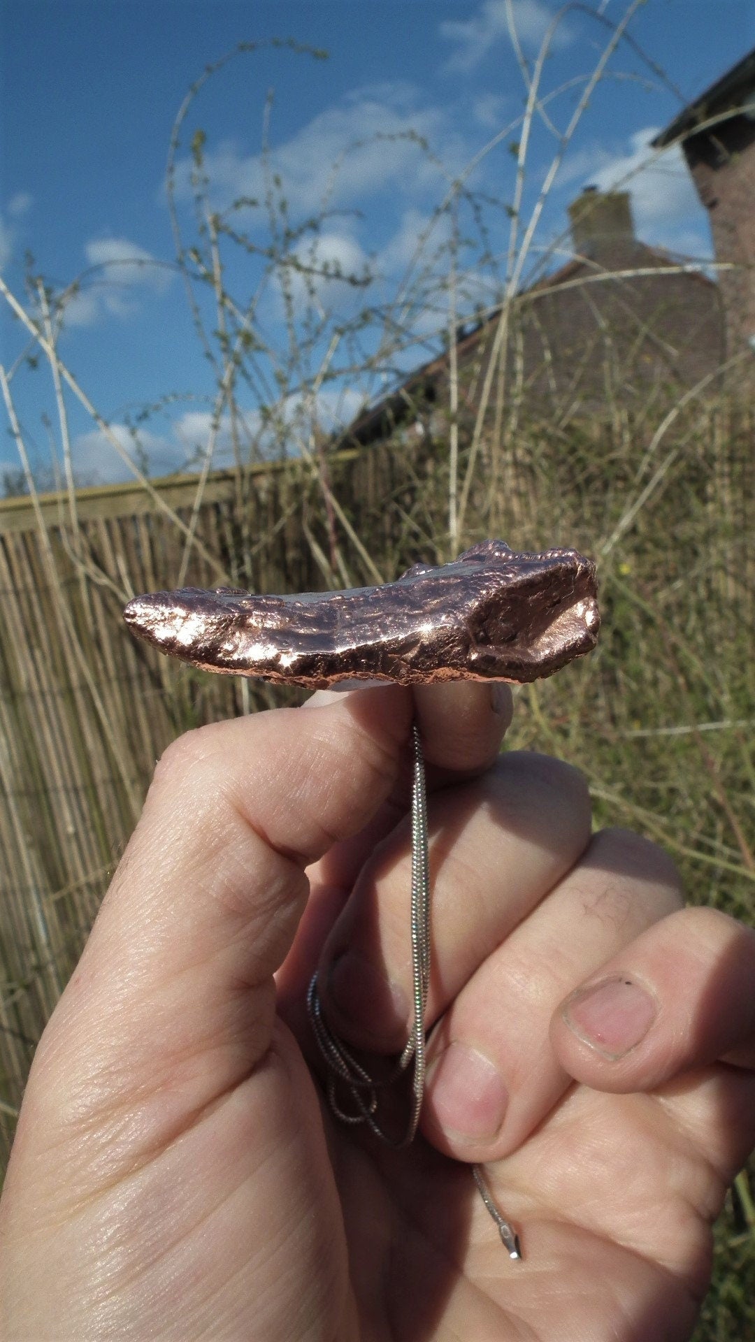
Length of the textured copper edge?
2.4 in
Compute the depth of the textured copper edge in camera coordinates.
5.4 in
